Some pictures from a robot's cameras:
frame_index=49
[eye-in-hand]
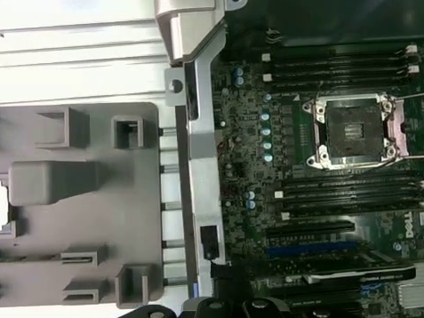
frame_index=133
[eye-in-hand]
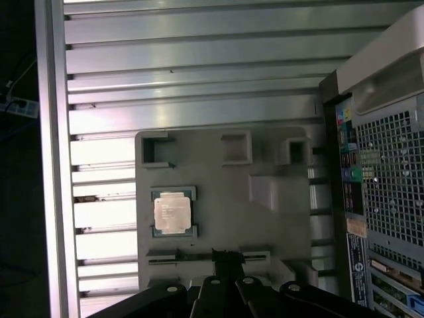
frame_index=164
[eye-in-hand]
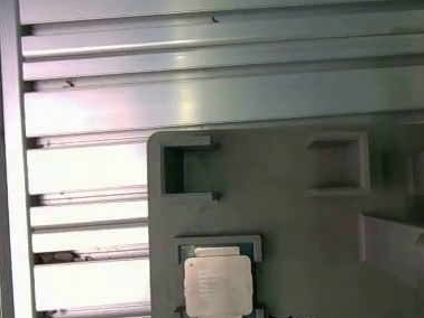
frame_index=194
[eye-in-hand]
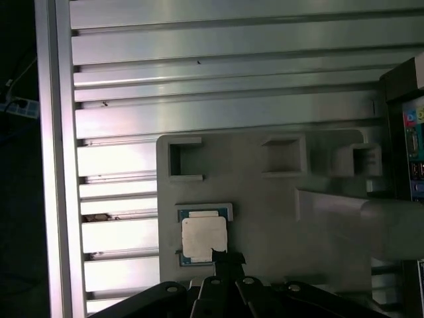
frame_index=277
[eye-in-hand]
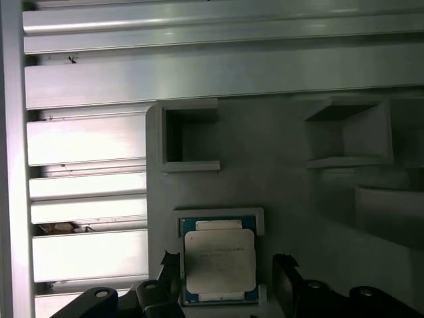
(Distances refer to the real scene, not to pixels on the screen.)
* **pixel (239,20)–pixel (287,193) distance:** 13 centimetres.
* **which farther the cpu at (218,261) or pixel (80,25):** Pixel (80,25).
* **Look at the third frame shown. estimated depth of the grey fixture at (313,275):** 29 centimetres.
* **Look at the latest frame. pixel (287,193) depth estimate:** 18 centimetres.
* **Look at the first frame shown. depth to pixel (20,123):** 36 centimetres.
